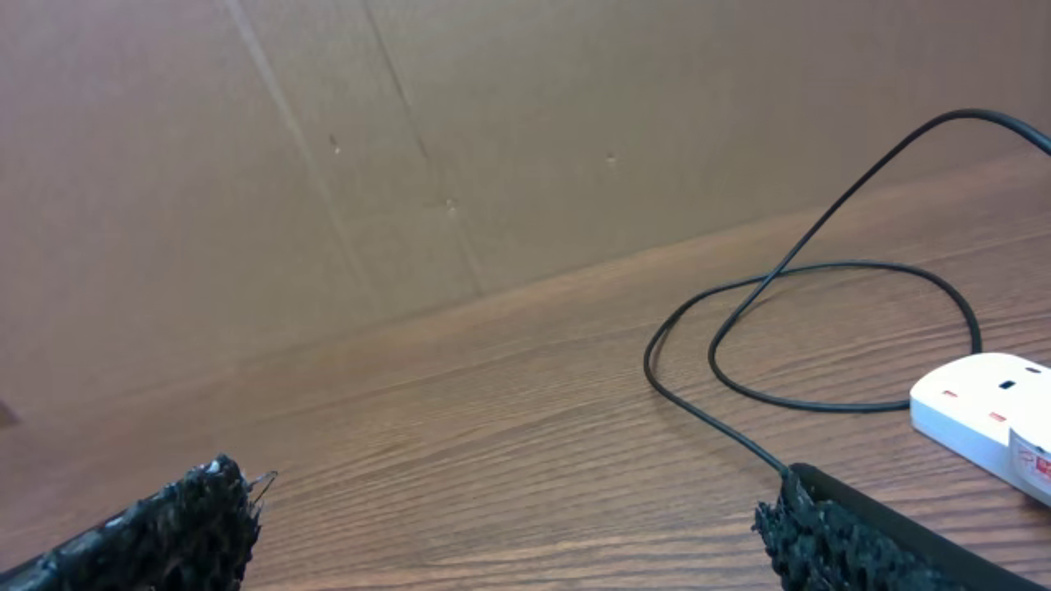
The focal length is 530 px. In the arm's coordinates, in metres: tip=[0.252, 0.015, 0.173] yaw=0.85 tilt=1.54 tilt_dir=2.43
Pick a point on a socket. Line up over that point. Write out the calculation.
Socket: pixel (994, 403)
Spot straight below the gripper: below the picture
Error right in the picture ≈ 0.190 m
Error up in the picture ≈ 0.141 m
Picture right, in the arm's axes = (cos(yaw), sin(yaw)) = (cos(0.85), sin(0.85)) = (0.660, 0.751)
Picture up, in the arm's axes = (-sin(yaw), cos(yaw)) = (-0.751, 0.660)
Move = error right × picture right + error up × picture up = 0.190 × (0.660, 0.751) + 0.141 × (-0.751, 0.660) = (0.020, 0.236) m
New position = tip + move = (0.252, 0.015) + (0.020, 0.236) = (0.272, 0.251) m
Length of the move = √(0.020² + 0.236²) = 0.237 m
Lined up before moving (within 0.02 m)? 0.237 ≥ 0.02, so no
